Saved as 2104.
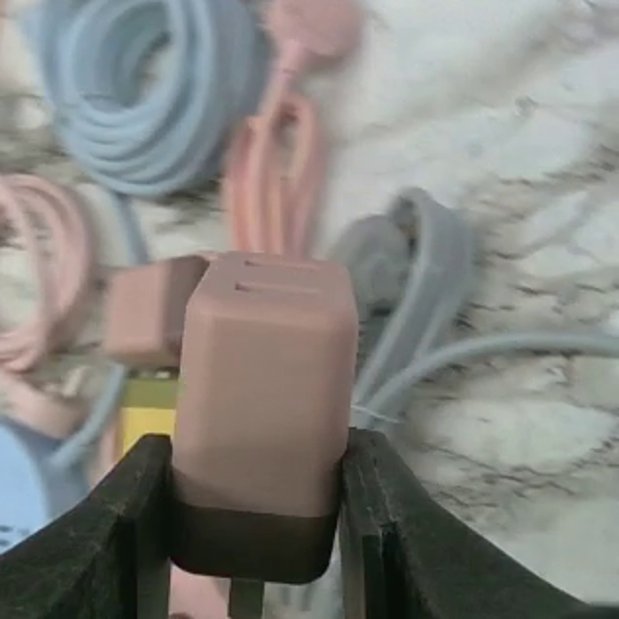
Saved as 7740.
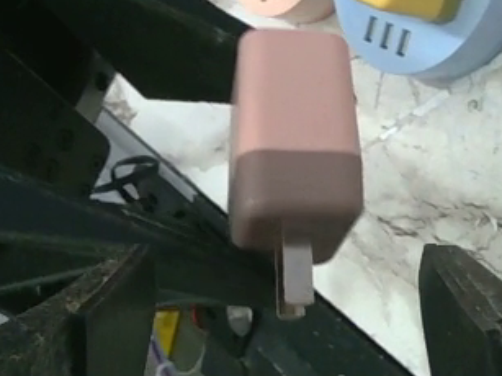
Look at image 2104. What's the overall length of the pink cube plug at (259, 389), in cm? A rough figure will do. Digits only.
5
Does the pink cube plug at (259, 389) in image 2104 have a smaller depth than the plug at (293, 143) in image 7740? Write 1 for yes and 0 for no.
1
